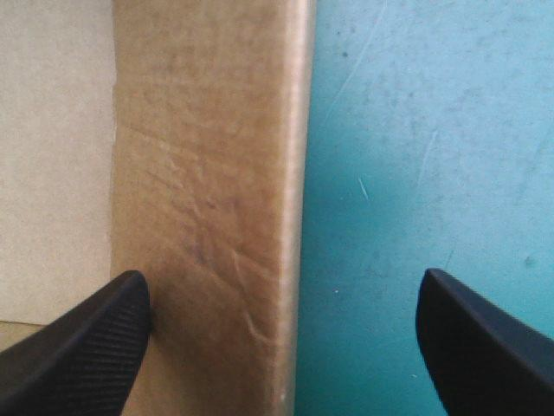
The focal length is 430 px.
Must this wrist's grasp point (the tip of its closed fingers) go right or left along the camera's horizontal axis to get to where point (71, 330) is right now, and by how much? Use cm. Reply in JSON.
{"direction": "left", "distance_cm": 4.2}

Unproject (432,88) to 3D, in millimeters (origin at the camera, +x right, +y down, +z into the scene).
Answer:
(62, -39, 172)

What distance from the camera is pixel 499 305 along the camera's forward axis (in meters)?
0.188

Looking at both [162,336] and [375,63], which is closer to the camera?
[162,336]

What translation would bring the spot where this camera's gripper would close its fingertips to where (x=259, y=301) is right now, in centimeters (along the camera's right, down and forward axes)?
(-0.5, -0.9, -3.3)

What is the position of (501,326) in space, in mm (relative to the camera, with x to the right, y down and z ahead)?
(46, 28, 88)

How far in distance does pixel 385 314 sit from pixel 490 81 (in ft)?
0.354

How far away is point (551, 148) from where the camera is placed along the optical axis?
17.2cm

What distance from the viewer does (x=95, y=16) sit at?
0.177 m

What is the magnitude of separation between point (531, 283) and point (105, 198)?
19.0 centimetres

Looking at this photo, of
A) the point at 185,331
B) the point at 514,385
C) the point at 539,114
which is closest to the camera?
the point at 514,385

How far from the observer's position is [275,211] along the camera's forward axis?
0.084 m

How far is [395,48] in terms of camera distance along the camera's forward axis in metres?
0.170

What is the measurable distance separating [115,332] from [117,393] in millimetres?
15

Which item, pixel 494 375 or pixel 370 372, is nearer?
pixel 494 375

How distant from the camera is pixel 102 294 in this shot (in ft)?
0.336

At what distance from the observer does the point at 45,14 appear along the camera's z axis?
179mm

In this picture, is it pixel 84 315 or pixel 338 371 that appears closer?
pixel 84 315

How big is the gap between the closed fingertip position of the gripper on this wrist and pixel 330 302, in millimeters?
80

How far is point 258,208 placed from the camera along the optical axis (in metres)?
0.088

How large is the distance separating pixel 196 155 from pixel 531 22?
13.9 cm

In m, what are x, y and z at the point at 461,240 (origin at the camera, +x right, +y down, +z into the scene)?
(0.079, 0.023, 0.184)

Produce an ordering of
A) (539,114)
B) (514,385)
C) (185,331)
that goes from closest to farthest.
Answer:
1. (514,385)
2. (185,331)
3. (539,114)

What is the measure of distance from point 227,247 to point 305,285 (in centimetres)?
10.5

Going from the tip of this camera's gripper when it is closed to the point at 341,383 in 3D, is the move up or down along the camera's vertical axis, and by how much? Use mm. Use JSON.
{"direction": "down", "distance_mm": 60}

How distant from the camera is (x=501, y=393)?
0.080m

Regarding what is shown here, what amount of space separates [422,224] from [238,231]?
114mm
